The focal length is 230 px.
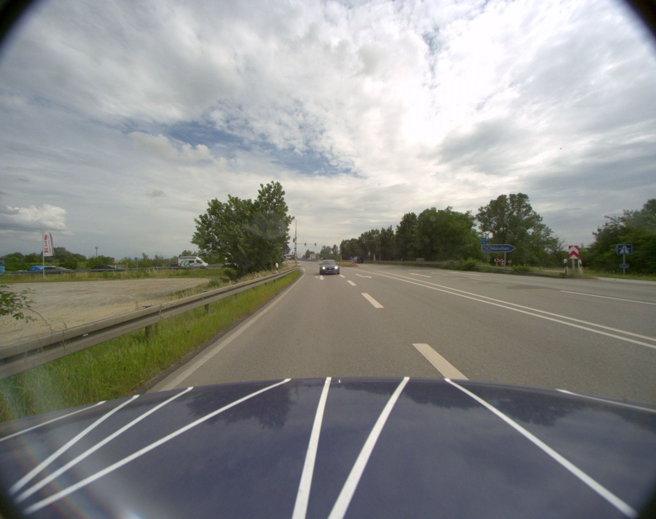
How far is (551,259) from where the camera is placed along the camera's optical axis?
65349 millimetres

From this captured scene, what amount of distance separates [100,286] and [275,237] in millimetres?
24443

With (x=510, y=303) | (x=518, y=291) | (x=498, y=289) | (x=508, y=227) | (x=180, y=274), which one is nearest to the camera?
(x=510, y=303)

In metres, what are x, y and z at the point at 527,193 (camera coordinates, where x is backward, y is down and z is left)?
(-52.81, -15.60, -45.41)

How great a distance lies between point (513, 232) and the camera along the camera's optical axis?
5575 centimetres

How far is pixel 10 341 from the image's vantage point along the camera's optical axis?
78.7 inches

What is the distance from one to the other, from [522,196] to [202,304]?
68941 mm

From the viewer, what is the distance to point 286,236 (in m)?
23.7

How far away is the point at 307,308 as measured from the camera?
25.9 feet

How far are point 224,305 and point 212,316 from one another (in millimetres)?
923

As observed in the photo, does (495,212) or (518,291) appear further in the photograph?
(495,212)

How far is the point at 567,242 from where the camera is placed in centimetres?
1355

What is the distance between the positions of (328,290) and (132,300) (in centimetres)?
1718

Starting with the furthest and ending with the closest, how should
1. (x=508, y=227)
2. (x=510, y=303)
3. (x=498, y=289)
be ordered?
(x=508, y=227) → (x=498, y=289) → (x=510, y=303)

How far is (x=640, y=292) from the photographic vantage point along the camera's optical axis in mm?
8828

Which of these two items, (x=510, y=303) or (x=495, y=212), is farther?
(x=495, y=212)

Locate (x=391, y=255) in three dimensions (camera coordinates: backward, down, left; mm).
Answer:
(-54970, -1634, -14807)

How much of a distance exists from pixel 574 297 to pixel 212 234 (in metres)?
21.7

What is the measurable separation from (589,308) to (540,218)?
59.9m

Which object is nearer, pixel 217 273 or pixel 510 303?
pixel 510 303

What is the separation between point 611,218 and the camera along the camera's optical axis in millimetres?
32623

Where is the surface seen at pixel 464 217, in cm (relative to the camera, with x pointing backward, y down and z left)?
(-2758, -532, -1620)

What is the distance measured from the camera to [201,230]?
20311 mm
